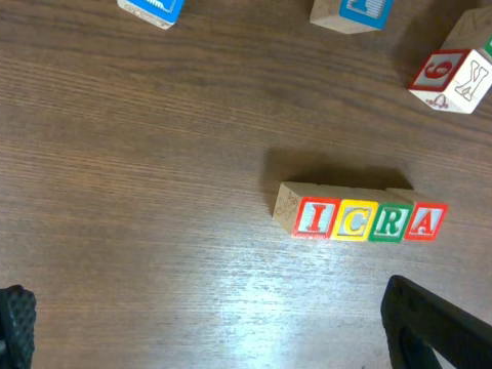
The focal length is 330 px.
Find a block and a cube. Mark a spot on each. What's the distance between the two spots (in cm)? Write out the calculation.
Block: at (456, 77), depth ≈ 20.6 cm
Cube: at (346, 15), depth ≈ 17.9 cm
Offset across the image ≈ 8.5 cm
Depth offset = 20.6 - 17.9 = 2.7 cm
Total distance = √(offset across the image² + depth offset²) = √(8.5² + 2.7²) = 8.9 cm
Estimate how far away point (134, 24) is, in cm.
18.6
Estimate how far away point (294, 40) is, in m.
0.208
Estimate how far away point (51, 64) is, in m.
0.183
